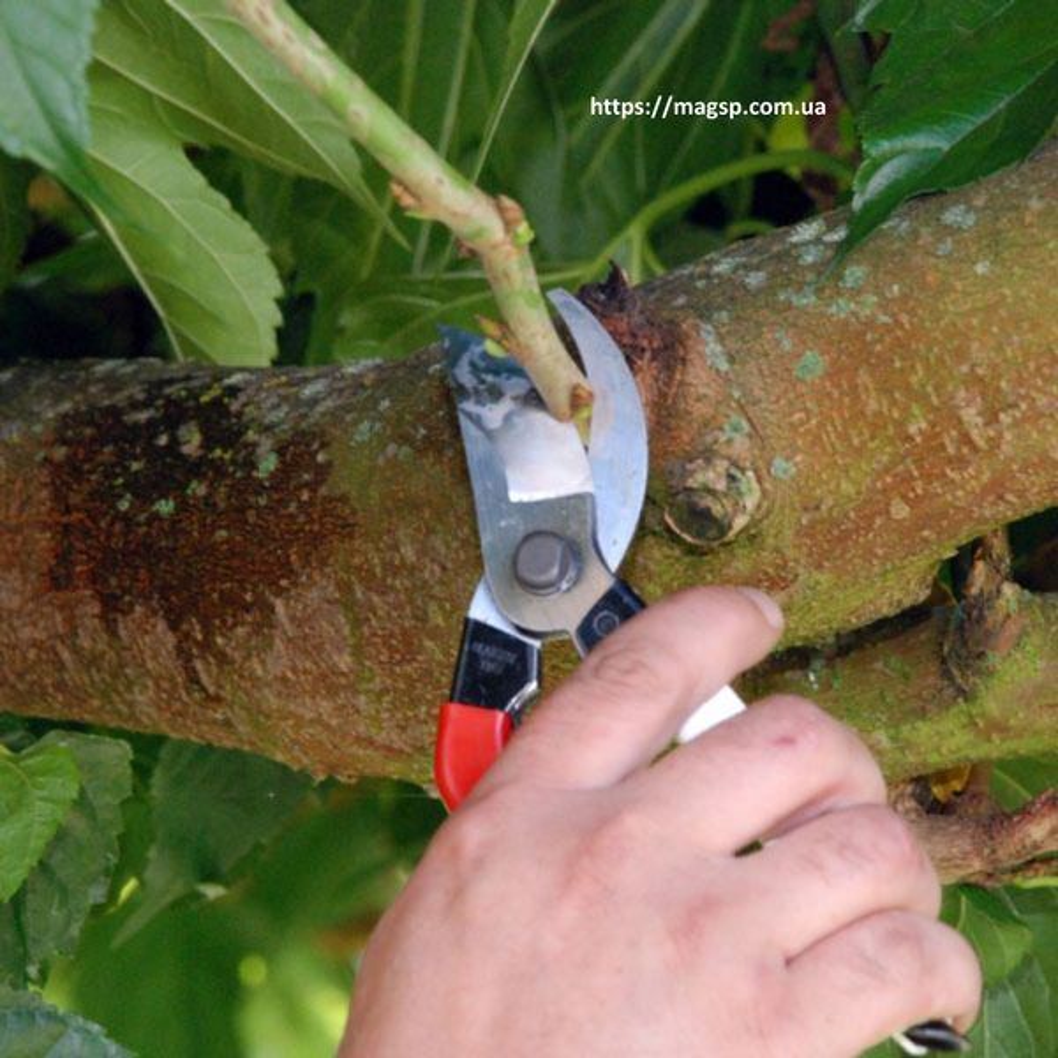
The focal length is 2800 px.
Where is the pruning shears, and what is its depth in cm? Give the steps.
Position in the image: (540, 538)
Opposite edges: (455, 806), (572, 298)
Size in pixels = √((572 - 455)² + (806 - 298)²) = 521 px
Physical size ≈ 14.4 cm
Depth = focal length × physical size / size in pixels = 2800 × 14.4 / 521 = 77.4 cm
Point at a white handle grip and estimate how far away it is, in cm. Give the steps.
Position in the image: (711, 715)
Opposite edges: (676, 739), (737, 695)
Size in pixels = √((737 - 676)² + (739 - 695)²) = 75 px
Physical size ≈ 2.0 cm
Depth = focal length × physical size / size in pixels = 2800 × 2.0 / 75 = 74.7 cm
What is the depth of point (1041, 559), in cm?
102.1
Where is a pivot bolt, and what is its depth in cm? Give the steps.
Position in the image: (545, 563)
Opposite edges: (515, 552), (577, 575)
Size in pixels = √((577 - 515)² + (575 - 552)²) = 66 px
Physical size ≈ 1.8 cm
Depth = focal length × physical size / size in pixels = 2800 × 1.8 / 66 = 76.4 cm
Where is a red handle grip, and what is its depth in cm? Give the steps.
Position in the image: (466, 748)
Opposite edges: (445, 803), (484, 709)
Size in pixels = √((484 - 445)² + (803 - 709)²) = 102 px
Physical size ≈ 2.7 cm
Depth = focal length × physical size / size in pixels = 2800 × 2.7 / 102 = 74.1 cm
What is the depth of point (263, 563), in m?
0.86
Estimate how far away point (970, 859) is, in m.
0.93
